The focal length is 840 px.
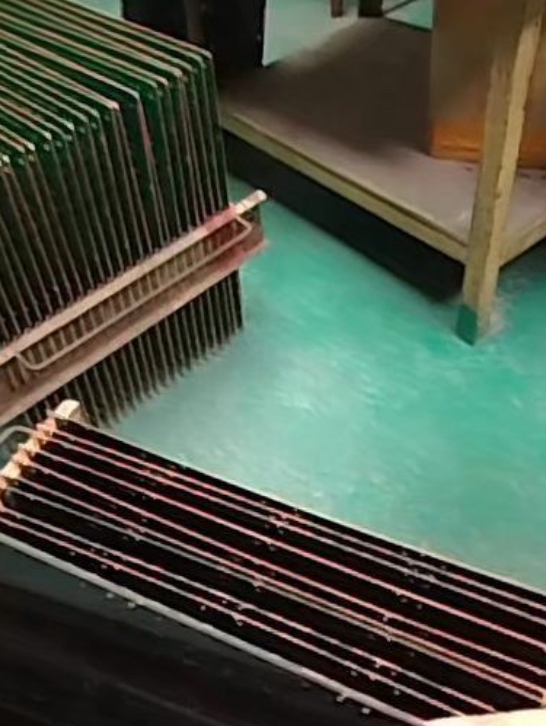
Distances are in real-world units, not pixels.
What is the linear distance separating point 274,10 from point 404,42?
0.307 metres

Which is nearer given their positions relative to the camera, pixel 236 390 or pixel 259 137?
pixel 236 390

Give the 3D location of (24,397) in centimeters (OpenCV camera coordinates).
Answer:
(-26.2, 3.6, 87.3)

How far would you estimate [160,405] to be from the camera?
1.025 m

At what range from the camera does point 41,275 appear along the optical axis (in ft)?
2.702

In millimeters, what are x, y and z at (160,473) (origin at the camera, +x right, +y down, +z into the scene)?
(-90, 87, 675)

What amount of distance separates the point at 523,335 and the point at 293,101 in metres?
0.625

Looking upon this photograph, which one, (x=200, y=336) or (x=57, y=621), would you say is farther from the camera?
(x=200, y=336)

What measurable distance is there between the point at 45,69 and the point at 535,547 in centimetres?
70.0

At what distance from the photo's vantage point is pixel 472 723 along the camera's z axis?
1.176 feet

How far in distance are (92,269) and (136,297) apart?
2.42 inches

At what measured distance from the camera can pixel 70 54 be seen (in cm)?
83.9

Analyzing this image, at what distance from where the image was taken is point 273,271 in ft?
3.796

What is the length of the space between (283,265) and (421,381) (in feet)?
0.848

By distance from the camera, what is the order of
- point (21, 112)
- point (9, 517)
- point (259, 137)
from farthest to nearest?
point (259, 137)
point (21, 112)
point (9, 517)

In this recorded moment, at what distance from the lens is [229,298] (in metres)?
1.062

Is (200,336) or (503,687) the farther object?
(200,336)

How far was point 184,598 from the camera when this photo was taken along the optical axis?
602 millimetres

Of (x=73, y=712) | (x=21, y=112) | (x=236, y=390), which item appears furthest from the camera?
(x=236, y=390)

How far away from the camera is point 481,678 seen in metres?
0.562

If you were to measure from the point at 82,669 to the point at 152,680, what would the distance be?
4.7 cm

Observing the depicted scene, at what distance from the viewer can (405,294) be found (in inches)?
45.74

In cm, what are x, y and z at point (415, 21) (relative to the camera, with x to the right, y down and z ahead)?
(26.4, -63.4, 152.7)
